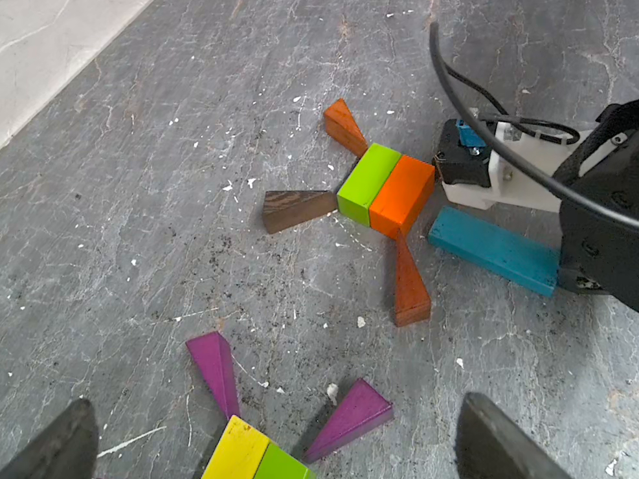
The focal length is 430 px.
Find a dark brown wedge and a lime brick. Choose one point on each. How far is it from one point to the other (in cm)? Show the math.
Dark brown wedge: at (299, 210), depth ~ 37.8 cm
Lime brick: at (368, 180), depth ~ 36.6 cm
Offset across the image ~ 6.3 cm
Depth offset = 37.8 - 36.6 = 1.2 cm
Straight-line distance = sqrt(offset across the image**2 + depth offset**2) = sqrt(6.3**2 + 1.2**2) = 6.4 cm
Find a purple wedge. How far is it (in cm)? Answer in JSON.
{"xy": [349, 418], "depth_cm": 27.0}
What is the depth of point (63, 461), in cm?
8.0
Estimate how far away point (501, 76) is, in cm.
43.3
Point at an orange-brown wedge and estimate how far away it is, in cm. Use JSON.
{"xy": [408, 287], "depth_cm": 30.6}
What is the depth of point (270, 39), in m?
0.56
